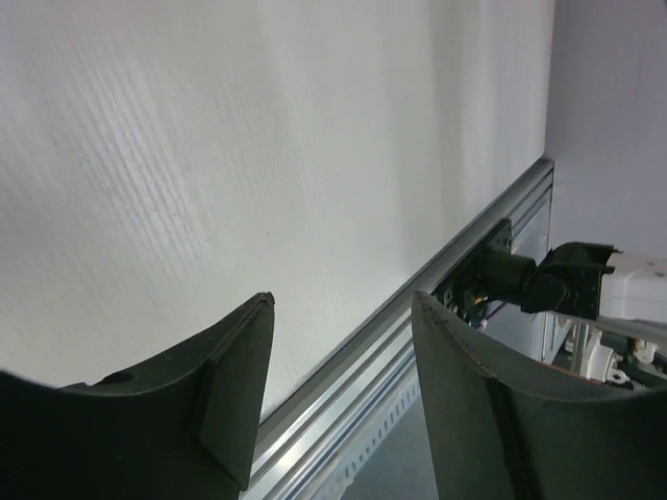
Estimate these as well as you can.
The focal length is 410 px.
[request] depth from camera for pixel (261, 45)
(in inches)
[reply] 9.1 in.
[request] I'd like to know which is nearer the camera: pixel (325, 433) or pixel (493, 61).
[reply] Pixel (325, 433).
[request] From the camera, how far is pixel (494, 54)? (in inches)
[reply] 18.0 in.
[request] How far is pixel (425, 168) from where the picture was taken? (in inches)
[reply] 15.5 in.
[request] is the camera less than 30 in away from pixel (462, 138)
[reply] Yes.
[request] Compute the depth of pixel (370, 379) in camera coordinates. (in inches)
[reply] 15.6 in.
